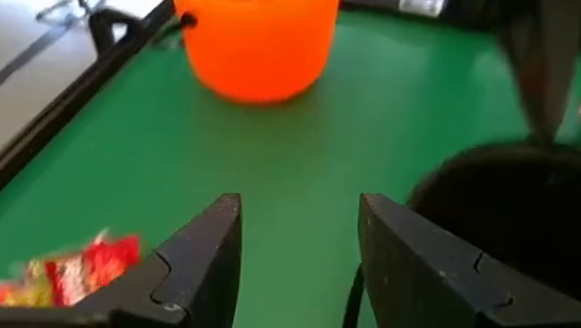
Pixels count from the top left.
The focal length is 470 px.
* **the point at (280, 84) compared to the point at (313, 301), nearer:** The point at (313, 301)
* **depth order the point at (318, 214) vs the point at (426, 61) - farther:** The point at (426, 61)
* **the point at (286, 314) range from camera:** 34 cm
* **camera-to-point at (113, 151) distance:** 44 cm
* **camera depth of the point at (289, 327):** 33 cm
